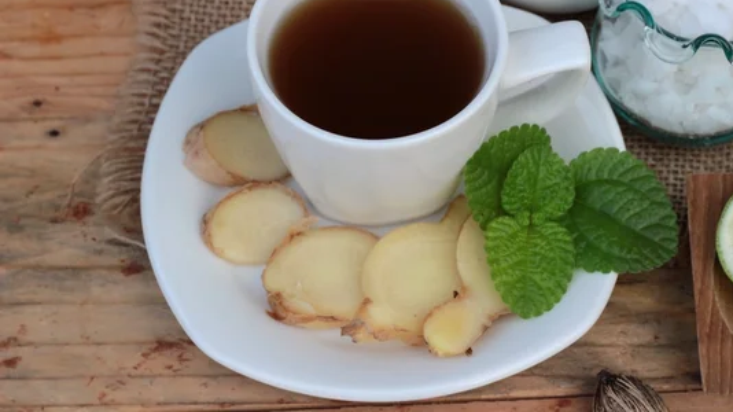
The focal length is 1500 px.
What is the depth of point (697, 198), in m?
0.509
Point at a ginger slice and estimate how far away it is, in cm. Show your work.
Pixel: (408, 279)
Edges: (360, 342), (464, 197)
Apparent size = √((464 − 360)² + (342 − 197)²) = 178 px
True size ≈ 5.8 cm
Depth = focal length × true size ÷ apparent size = 1500 × 5.8 ÷ 178 = 48.9 cm
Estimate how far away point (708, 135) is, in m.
0.540
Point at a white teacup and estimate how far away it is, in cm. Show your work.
Pixel: (426, 151)
Edges: (272, 135), (577, 22)
Apparent size = √((577 − 272)² + (135 − 22)²) = 325 px
True size ≈ 10.2 cm
Depth = focal length × true size ÷ apparent size = 1500 × 10.2 ÷ 325 = 47.1 cm
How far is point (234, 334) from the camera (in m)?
0.481
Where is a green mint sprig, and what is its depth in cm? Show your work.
Pixel: (563, 216)
Edges: (470, 202), (676, 232)
Apparent size = √((676 − 470)² + (232 − 202)²) = 208 px
True size ≈ 6.7 cm
Depth = focal length × true size ÷ apparent size = 1500 × 6.7 ÷ 208 = 48.3 cm
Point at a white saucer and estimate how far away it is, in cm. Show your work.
Pixel: (240, 293)
Edges: (142, 210), (582, 334)
Apparent size = √((582 − 142)² + (334 − 210)²) = 457 px
True size ≈ 14.8 cm
Depth = focal length × true size ÷ apparent size = 1500 × 14.8 ÷ 457 = 48.6 cm
